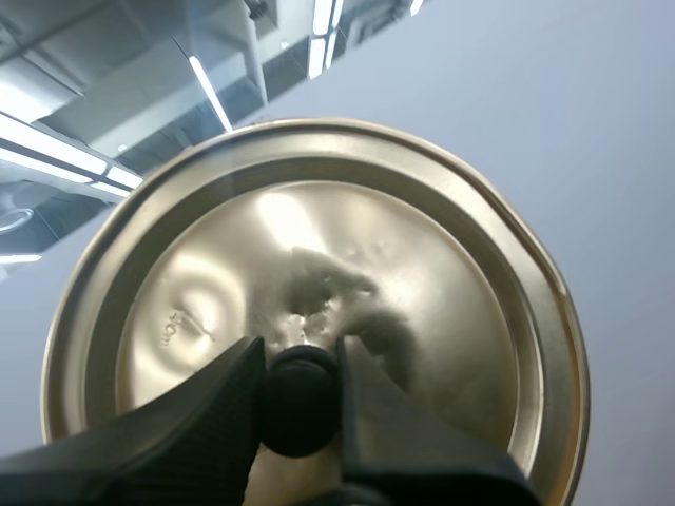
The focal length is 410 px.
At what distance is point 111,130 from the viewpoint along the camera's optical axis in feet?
4.172

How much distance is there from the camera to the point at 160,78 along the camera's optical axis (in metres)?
1.280

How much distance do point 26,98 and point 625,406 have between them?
1608mm

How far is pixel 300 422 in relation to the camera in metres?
0.114

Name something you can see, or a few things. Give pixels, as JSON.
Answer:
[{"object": "lid", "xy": [423, 264]}]

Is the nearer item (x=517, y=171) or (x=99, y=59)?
(x=517, y=171)

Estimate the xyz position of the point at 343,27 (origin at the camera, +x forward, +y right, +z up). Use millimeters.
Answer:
(1610, -6, 886)

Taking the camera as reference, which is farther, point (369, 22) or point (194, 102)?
point (369, 22)

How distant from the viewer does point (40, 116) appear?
1301 mm

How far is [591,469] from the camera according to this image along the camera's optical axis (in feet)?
1.363

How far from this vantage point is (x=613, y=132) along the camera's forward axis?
39.9 cm

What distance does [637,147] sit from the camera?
401 millimetres

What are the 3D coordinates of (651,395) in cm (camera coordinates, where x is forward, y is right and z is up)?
(42.3, 31.9, -15.0)

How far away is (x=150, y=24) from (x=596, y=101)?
50.10 inches

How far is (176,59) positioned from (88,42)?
0.238 metres

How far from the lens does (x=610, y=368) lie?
16.37 inches

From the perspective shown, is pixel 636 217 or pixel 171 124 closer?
pixel 636 217

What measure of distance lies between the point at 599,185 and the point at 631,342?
0.544 feet
